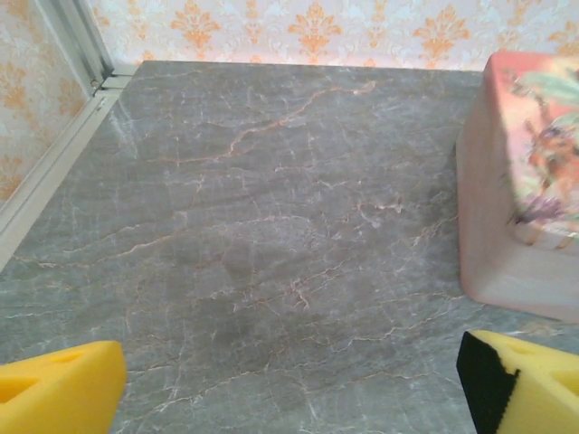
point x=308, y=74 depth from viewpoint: 0.415 m.
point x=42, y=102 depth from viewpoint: 0.408 m.
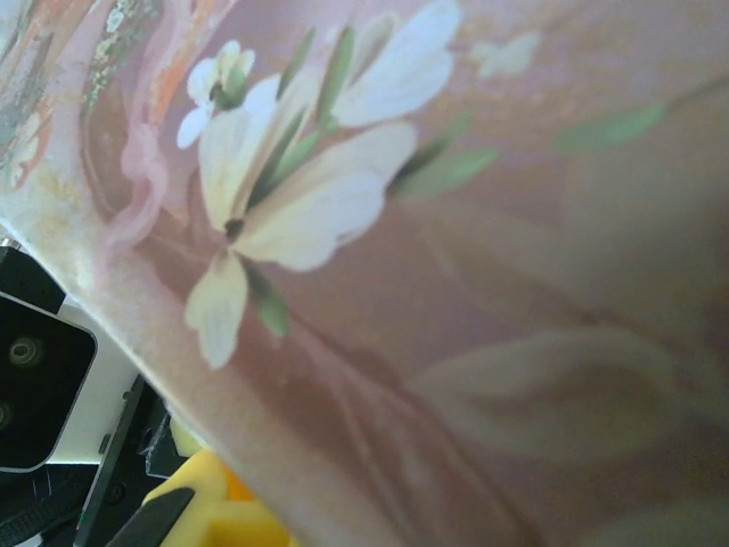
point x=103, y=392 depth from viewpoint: 0.141 m.
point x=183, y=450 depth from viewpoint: 0.131 m.
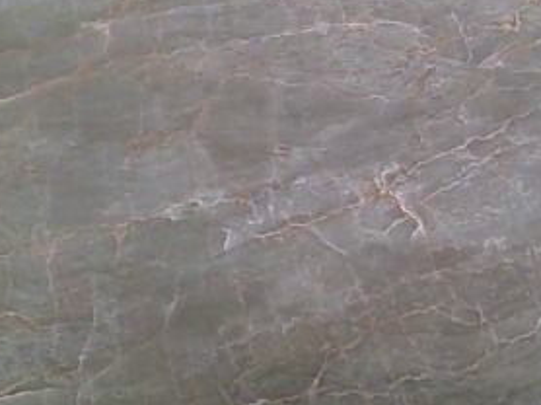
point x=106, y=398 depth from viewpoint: 0.181 m.
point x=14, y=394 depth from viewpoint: 0.185 m.
